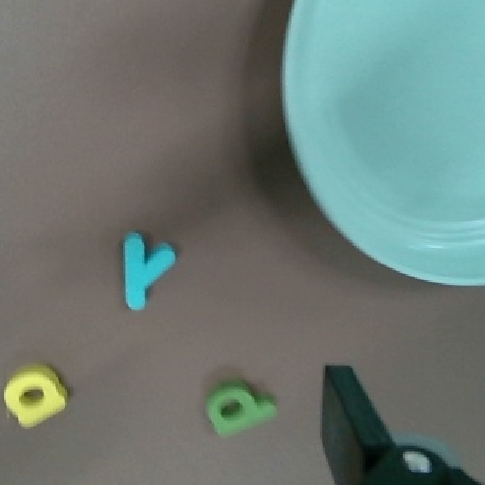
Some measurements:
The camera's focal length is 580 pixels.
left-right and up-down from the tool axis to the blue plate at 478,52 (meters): 0.138 to the right, 0.101 up
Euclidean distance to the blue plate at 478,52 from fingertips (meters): 0.201
